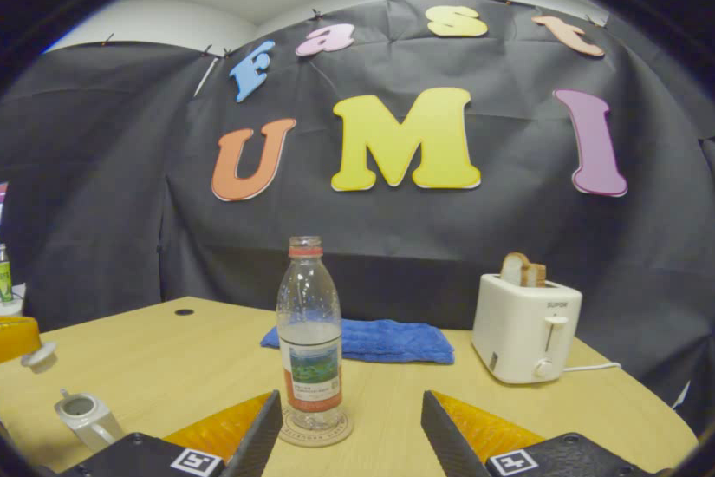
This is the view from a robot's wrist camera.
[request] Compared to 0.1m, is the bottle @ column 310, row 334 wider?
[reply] no
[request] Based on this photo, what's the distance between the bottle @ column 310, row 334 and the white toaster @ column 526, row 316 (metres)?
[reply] 0.275
